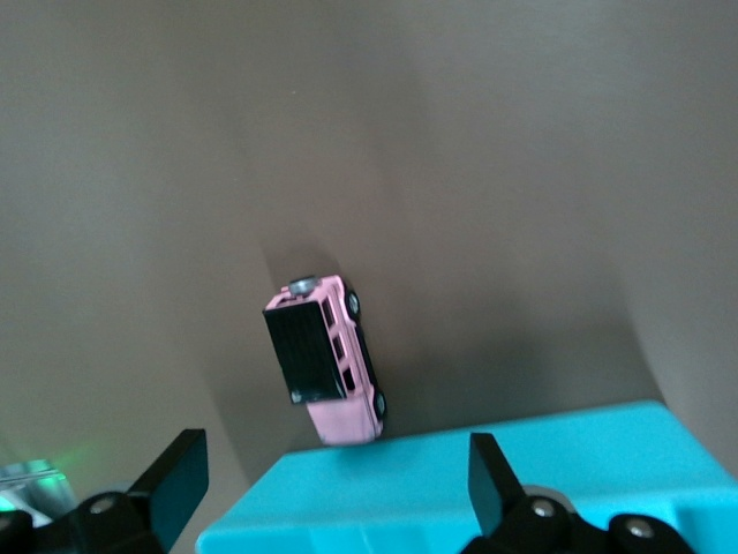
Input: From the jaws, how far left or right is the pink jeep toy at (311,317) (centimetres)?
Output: Best guess: 2.7 cm to the left.
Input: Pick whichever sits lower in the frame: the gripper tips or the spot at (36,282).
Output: The gripper tips are lower in the frame.
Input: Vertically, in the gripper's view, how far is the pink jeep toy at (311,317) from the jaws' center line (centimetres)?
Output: Jog 2.0 cm up.
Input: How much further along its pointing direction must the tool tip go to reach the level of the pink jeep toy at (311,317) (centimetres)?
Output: Estimated 12.8 cm.
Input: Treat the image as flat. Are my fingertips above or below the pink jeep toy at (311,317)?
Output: The fingertips appear below the pink jeep toy at (311,317) in the image.
